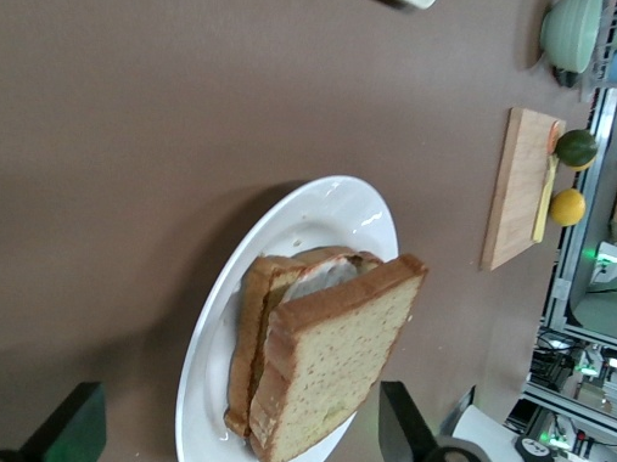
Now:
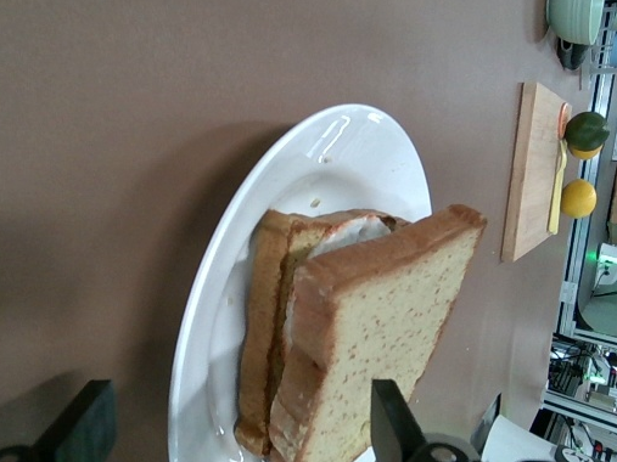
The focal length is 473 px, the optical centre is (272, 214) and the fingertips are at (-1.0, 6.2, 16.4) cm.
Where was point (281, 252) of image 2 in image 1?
[264, 290]
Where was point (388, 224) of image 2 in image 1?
[355, 262]
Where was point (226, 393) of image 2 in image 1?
[219, 389]
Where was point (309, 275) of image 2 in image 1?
[278, 319]
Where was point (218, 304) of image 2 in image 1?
[216, 326]
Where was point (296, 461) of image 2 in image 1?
[267, 443]
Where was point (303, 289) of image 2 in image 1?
[275, 328]
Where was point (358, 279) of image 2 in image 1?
[314, 322]
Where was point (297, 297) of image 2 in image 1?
[271, 331]
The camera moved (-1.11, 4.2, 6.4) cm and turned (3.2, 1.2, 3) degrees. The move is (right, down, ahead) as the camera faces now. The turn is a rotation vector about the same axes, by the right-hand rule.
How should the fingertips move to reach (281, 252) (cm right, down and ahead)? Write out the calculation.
Same point in image 1: (264, 290)
Lens distortion: small
Without the rotation = (264, 290) rotated by (-3.2, -1.2, -3) degrees = (259, 318)
Shift in y = 318 - 252 = 66 px
Pixels from centre = 318 - 214 = 104 px
Depth = (focal length · move down - pixels from centre · move ahead) / shift = (473 · 4.2 - 104 · 6.4) / 66 = (1986.6 - 665.6) / 66 = 1321 / 66 = 20.0 cm
Right of the camera = (x - centre x) · depth / focal length = (281 - 272) · 20.0 / 473 = 0.4 cm
Down from the camera = (y - centre y) · depth / focal length = (252 - 214) · 20.0 / 473 = 1.6 cm
Offset = (right, down, depth) - fingertips = (0.4, 1.6, 20.0) - (-1.0, 6.2, 16.4) = (1.4, -4.6, 3.6) cm
Is that point where the fingertips would close? no
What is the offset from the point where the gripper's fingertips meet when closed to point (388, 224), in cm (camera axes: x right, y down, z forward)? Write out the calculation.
Same point in image 1: (355, 262)
Lens distortion: small
Without the rotation = (355, 262) rotated by (-3.2, -1.2, -3) degrees = (348, 284)
Shift in y = 284 - 224 = 60 px
Pixels from centre = 284 - 214 = 70 px
Depth = (focal length · move down - pixels from centre · move ahead) / shift = (473 · 4.2 - 70 · 6.4) / 60 = (1986.6 - 448) / 60 = 1538.6 / 60 = 25.6 cm
Right of the camera = (x - centre x) · depth / focal length = (388 - 272) · 25.6 / 473 = 6.3 cm
Down from the camera = (y - centre y) · depth / focal length = (224 - 214) · 25.6 / 473 = 0.5 cm
Offset = (right, down, depth) - fingertips = (6.3, 0.5, 25.6) - (-1.0, 6.2, 16.4) = (7.3, -5.7, 9.2) cm
Is that point where the fingertips would close? no
